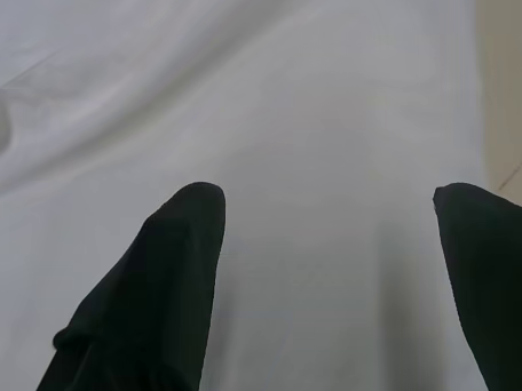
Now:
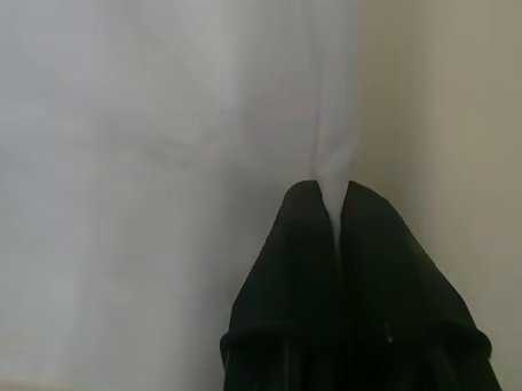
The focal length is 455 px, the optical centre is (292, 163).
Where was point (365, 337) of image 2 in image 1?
on the gripper
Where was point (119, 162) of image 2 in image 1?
out of view
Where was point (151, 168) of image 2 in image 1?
out of view
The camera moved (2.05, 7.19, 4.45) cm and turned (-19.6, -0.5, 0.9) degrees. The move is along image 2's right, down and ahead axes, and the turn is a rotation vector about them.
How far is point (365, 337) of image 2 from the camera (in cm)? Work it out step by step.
Match in image 1: it moves with the camera, so can't triangulate
Depth by eye ≈ 6.3 cm
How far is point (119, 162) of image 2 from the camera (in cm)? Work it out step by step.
Match in image 1: out of view, so can't triangulate
Depth by eye ≈ 11.0 cm
